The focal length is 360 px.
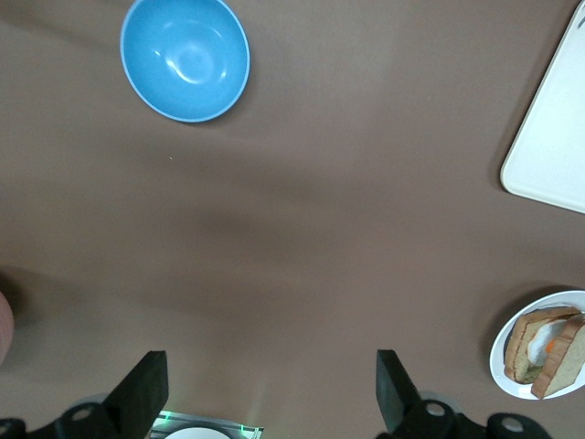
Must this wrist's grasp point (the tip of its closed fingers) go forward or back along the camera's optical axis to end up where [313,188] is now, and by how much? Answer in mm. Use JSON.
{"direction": "forward", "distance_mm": 328}

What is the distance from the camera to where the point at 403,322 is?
581mm

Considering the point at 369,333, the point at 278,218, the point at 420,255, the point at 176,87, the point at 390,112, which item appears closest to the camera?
the point at 176,87

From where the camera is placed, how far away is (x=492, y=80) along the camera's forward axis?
0.460m

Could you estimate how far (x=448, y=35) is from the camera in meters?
0.438

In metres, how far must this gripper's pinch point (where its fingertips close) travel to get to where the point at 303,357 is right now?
0.456

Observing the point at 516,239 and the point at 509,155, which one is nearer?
the point at 509,155

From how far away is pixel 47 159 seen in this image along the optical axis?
45.1 cm

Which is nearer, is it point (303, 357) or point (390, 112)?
point (390, 112)

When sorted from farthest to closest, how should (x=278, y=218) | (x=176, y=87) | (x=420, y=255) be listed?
(x=420, y=255)
(x=278, y=218)
(x=176, y=87)

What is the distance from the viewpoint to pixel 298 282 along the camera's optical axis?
54.0 cm

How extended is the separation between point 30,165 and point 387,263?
19.99 inches

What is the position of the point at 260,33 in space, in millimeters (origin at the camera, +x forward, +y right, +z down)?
(421, -42, -227)

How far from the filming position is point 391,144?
18.87 inches

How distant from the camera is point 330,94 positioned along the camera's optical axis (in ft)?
1.480

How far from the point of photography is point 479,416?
673 millimetres

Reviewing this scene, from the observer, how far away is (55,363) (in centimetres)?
55.8

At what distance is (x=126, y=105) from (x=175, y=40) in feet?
0.334

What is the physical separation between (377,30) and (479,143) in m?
0.207

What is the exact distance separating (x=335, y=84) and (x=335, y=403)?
1.746 ft

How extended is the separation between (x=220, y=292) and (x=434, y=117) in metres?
0.392

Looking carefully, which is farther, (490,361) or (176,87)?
(490,361)

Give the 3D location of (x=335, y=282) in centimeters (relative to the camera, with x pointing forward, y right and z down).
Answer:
(54.5, 6.0, 9.0)

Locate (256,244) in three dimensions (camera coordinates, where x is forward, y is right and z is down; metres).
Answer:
(0.513, -0.057, 0.031)

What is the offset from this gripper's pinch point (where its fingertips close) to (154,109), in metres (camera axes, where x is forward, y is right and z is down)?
(0.233, -0.149, -0.191)

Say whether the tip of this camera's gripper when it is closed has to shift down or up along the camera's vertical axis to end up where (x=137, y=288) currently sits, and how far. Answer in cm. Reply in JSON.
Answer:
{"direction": "down", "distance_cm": 3.4}

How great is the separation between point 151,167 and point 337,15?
301 millimetres
